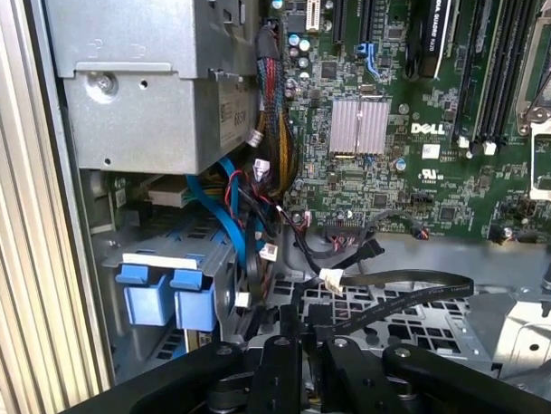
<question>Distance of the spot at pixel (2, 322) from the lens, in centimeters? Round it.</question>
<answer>45</answer>
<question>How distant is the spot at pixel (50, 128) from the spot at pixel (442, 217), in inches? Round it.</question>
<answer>11</answer>
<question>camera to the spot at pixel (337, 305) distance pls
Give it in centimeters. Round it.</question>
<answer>32</answer>
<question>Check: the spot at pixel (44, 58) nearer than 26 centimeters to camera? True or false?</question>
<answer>True</answer>
